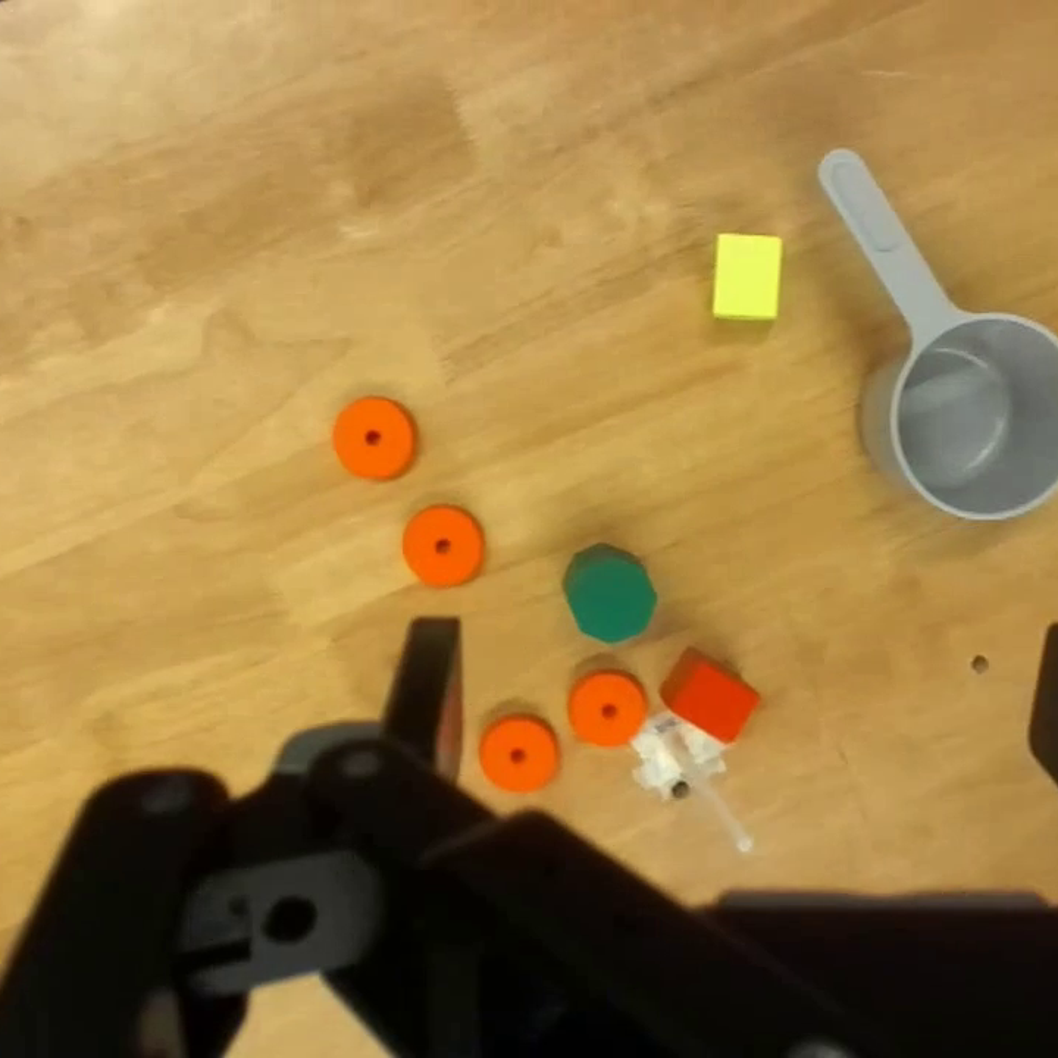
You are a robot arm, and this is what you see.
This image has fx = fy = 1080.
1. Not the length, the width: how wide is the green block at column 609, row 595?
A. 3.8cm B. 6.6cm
A.
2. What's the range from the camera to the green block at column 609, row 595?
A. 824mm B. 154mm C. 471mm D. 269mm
C.
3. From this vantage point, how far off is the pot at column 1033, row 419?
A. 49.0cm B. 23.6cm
A.
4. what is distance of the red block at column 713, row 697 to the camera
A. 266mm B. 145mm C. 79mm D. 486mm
D.
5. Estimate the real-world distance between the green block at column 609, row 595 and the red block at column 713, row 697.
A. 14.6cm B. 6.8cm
B.
